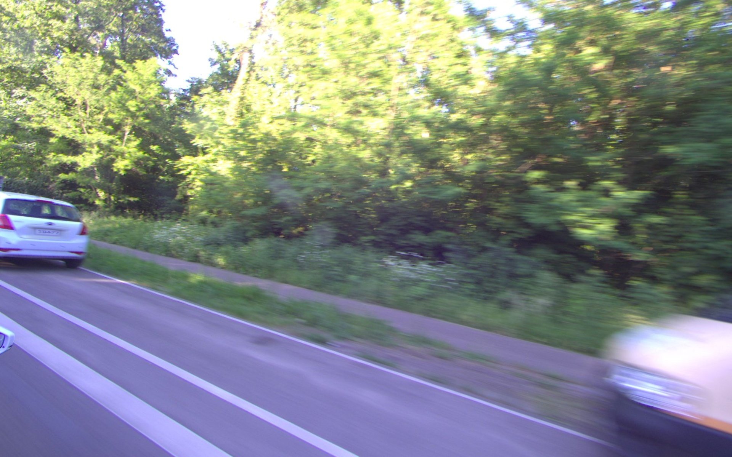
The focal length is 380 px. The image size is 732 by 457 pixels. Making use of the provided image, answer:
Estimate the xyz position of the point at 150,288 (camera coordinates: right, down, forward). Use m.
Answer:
(-4.59, 1.01, 7.95)

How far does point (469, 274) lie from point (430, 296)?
1.14 meters

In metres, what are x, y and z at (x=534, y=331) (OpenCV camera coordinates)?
(3.39, 1.83, 7.65)

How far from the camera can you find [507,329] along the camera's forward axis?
777 centimetres

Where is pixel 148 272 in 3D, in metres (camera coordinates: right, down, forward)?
(-5.37, 0.81, 9.22)

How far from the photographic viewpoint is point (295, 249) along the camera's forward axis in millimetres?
11863

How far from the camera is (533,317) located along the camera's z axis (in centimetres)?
800

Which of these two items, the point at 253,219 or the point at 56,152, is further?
the point at 56,152

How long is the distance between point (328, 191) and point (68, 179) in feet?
62.8

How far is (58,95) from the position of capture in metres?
21.7

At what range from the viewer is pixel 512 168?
36.8 feet

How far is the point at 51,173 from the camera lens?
25.3m

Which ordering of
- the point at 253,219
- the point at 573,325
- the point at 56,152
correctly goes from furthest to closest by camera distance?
the point at 56,152, the point at 253,219, the point at 573,325

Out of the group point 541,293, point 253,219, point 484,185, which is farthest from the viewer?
point 253,219

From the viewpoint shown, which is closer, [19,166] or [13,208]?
[13,208]

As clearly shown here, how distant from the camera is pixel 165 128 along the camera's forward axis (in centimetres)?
2714

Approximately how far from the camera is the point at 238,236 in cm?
1301

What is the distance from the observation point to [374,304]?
944 centimetres

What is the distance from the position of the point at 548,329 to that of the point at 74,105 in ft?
96.6

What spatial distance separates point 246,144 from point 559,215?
1044 cm

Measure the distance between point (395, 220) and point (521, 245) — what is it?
3.86 m

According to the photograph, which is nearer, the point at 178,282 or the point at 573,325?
the point at 573,325

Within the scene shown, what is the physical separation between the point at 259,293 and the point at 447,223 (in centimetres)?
680
